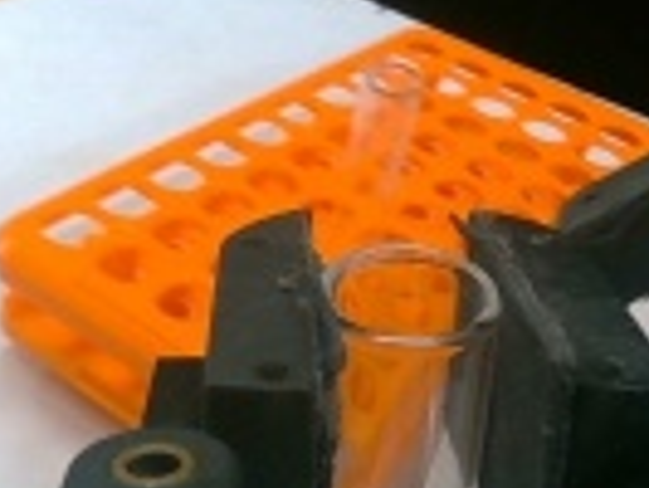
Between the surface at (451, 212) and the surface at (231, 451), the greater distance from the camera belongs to the surface at (451, 212).
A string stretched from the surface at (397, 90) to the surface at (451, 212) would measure 89 mm.
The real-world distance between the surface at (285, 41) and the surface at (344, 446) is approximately 471 mm.
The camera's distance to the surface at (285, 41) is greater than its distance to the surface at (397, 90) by 282 mm.
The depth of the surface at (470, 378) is 90 mm.
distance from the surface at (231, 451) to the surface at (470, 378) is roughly 22 mm
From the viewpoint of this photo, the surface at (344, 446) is 90 mm away.
